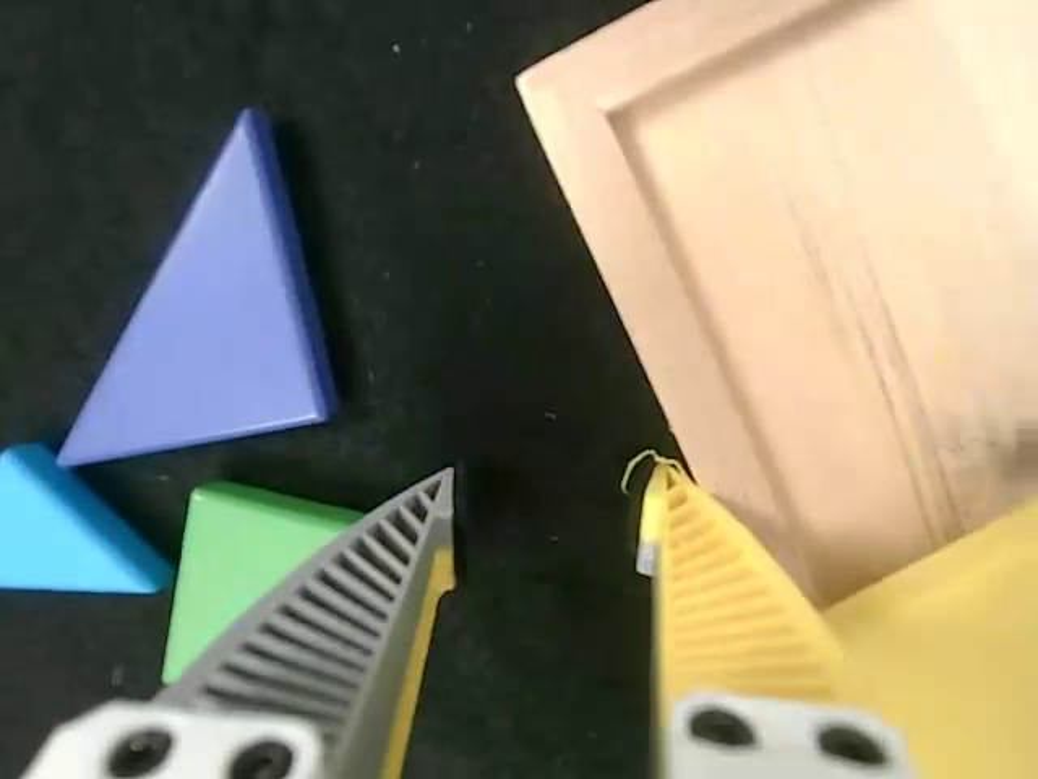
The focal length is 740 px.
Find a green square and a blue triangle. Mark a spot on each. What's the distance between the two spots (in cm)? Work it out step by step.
Green square: at (247, 536), depth: about 11.7 cm
Blue triangle: at (218, 357), depth: about 11.1 cm
Difference across the image: about 2.8 cm
Depth difference = 11.7 - 11.1 = 0.6 cm
Total distance = sqrt(difference across the image^2 + depth difference^2) = sqrt(2.8^2 + 0.6^2) = 2.9 cm
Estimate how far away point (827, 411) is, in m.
0.112
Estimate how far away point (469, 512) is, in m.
0.121
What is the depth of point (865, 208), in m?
0.106
